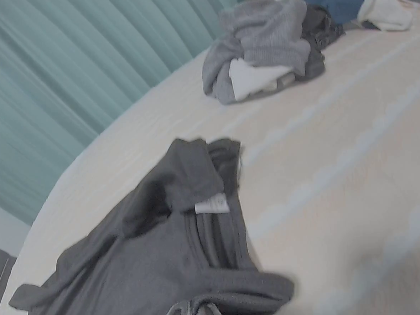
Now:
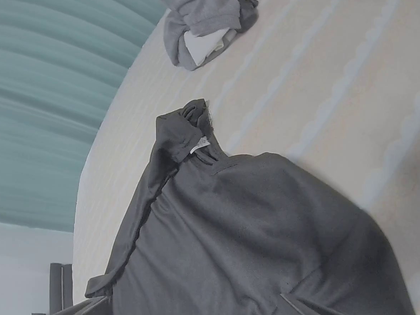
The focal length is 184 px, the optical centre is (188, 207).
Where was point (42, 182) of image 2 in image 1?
[23, 163]
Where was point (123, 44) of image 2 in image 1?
[154, 62]
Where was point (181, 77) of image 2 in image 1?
[210, 108]
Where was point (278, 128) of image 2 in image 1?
[350, 223]
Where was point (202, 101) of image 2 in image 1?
[236, 144]
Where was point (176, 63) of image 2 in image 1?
[208, 91]
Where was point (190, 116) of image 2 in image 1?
[215, 157]
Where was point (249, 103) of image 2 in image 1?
[306, 168]
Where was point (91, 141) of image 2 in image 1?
[86, 143]
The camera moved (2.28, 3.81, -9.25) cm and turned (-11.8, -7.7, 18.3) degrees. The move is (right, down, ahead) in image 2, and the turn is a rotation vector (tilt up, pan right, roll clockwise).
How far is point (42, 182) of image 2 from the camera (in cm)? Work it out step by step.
Same point in image 1: (23, 163)
Lens distortion: too large to triangulate
Depth by eye ~ 164.8 cm
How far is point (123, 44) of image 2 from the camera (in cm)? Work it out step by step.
Same point in image 1: (154, 62)
Lens distortion: too large to triangulate
Depth by eye ~ 103.1 cm
